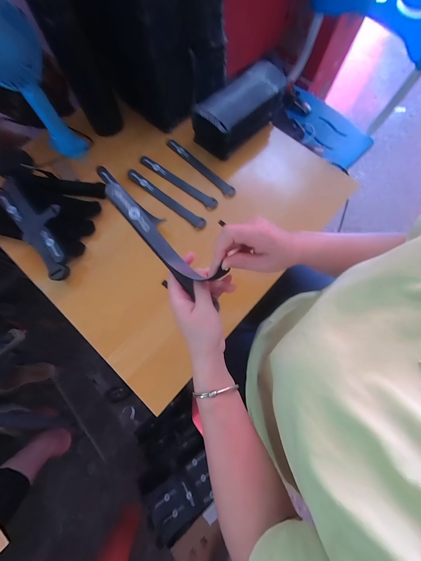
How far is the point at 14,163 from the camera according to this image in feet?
1.595

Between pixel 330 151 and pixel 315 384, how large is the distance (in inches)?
27.60

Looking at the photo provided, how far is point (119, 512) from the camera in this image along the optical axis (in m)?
0.653

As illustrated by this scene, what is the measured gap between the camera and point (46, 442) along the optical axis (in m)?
0.620

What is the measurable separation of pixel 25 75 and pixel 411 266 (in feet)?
2.151

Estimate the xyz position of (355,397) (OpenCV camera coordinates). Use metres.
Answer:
(0.102, 0.082, 0.154)

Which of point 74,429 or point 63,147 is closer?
point 63,147

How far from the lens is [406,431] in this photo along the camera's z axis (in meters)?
0.131

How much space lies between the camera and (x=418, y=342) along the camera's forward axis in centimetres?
17.1

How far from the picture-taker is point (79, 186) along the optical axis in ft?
1.480

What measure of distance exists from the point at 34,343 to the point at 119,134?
880 mm

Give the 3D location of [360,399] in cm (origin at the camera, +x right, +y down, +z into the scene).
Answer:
(10.4, 8.3, 15.2)

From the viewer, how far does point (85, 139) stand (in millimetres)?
522

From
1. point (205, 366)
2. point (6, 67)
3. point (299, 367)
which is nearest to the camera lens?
point (299, 367)

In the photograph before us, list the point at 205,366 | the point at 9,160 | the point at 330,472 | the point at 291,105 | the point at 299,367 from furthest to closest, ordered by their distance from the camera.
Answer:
the point at 291,105 → the point at 9,160 → the point at 205,366 → the point at 299,367 → the point at 330,472

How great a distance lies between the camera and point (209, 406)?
0.237m

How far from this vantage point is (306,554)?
0.524ft

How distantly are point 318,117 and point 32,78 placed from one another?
0.731m

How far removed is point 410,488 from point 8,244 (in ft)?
2.030

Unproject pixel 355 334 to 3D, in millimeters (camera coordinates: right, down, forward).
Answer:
(127, 47, 191)

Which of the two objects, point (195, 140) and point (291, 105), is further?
point (291, 105)

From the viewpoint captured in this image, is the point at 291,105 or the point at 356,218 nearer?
the point at 291,105

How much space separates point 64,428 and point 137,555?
433 millimetres
